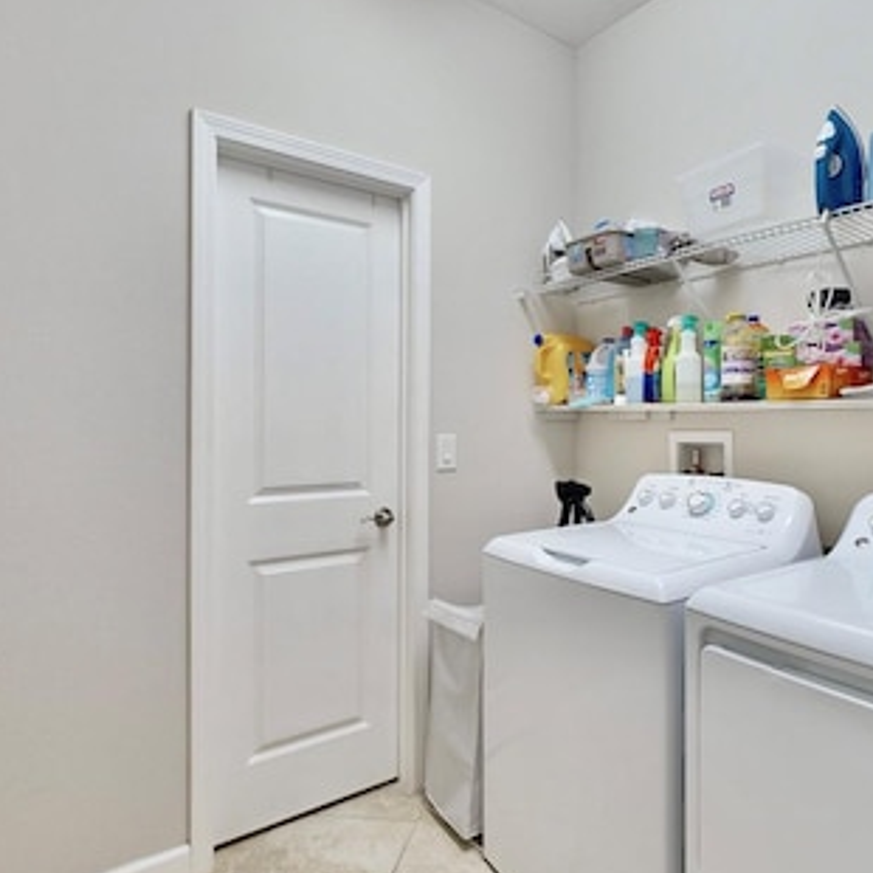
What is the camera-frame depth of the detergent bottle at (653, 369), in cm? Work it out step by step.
Edges: (655, 326), (650, 402)
Physical size across the view ≈ 24.6 cm
Size in pixels = √((655 - 650)² + (402 - 326)²) = 76 px
Focal length ≈ 640 px
Distance = focal length × physical size / size in pixels = 640 × 24.6 / 76 = 207.2 cm
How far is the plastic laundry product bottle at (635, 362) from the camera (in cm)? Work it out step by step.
Edges: (638, 321), (633, 404)
Physical size across the view ≈ 26.7 cm
Size in pixels = √((638 - 633)² + (404 - 321)²) = 83 px
Distance = focal length × physical size / size in pixels = 640 × 26.7 / 83 = 205.9 cm
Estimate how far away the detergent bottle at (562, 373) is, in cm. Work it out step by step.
Edges: (562, 333), (562, 405)
Physical size across the view ≈ 27.0 cm
Size in pixels = 405 - 333 = 72 px
Distance = focal length × physical size / size in pixels = 640 × 27.0 / 72 = 240.0 cm
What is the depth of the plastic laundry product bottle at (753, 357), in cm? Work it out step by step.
Edges: (752, 313), (752, 399)
Physical size across the view ≈ 24.1 cm
Size in pixels = 399 - 313 = 86 px
Distance = focal length × physical size / size in pixels = 640 × 24.1 / 86 = 179.3 cm
